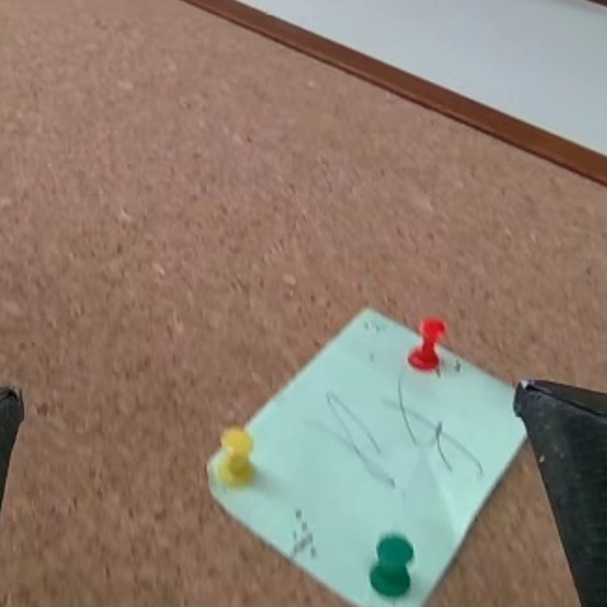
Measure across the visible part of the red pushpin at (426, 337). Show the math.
Physical span ≈ 1.4 cm
Opposite edges: (422, 371), (430, 316)
Span in pixels = √((430 - 422)² + (371 - 316)²) = 56 px
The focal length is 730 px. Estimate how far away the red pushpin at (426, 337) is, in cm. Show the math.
Depth = focal length · physical span / span in pixels = 730 · 1.4 / 56 = 18.2 cm
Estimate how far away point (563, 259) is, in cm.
22.2
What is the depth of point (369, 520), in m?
0.15
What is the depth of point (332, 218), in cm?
22.6
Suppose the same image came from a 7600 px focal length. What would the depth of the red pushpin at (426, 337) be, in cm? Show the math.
Depth = focal length · physical span / span in pixels = 7600 · 1.4 / 56 = 190.0 cm
